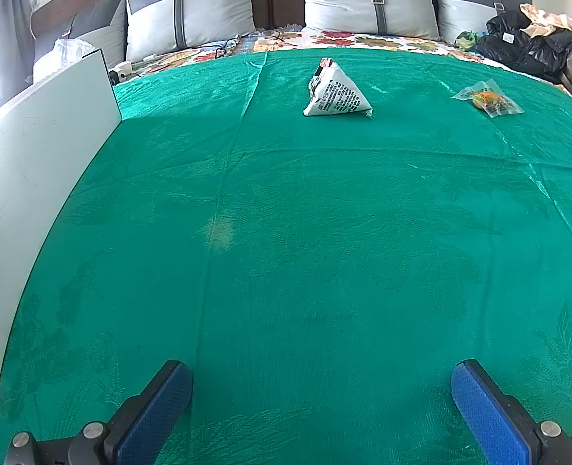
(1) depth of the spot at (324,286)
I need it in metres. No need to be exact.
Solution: ~0.13 metres.
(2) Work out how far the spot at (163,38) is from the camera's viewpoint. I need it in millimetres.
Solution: ~975 millimetres.
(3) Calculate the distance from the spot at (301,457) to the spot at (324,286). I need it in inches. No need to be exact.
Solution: ~3 inches.
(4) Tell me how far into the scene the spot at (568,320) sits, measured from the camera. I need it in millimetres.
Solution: ~100 millimetres.
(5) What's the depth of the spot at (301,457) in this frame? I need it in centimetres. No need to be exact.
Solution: ~8 centimetres.
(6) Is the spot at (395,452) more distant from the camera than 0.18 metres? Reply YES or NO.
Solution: NO.
